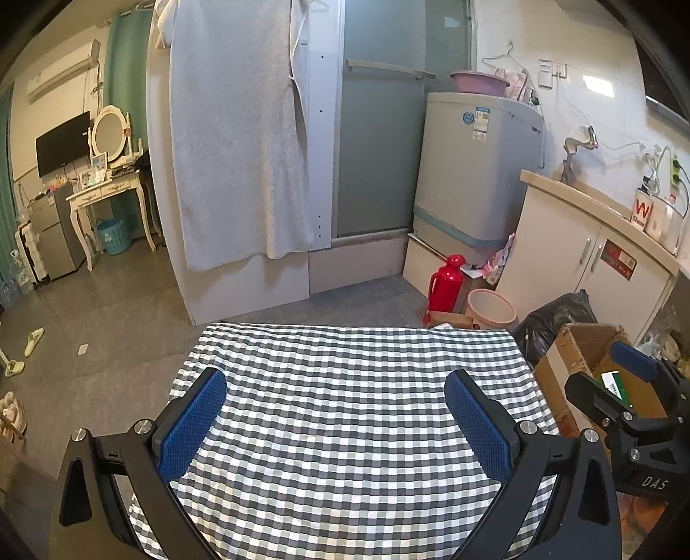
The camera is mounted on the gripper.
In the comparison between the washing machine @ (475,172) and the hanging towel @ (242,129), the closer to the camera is the hanging towel.
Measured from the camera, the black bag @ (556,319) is 689 mm away.
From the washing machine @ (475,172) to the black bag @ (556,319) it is 650 mm.
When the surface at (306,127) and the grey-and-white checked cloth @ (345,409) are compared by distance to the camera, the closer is the grey-and-white checked cloth @ (345,409).
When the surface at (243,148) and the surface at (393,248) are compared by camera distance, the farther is the surface at (393,248).
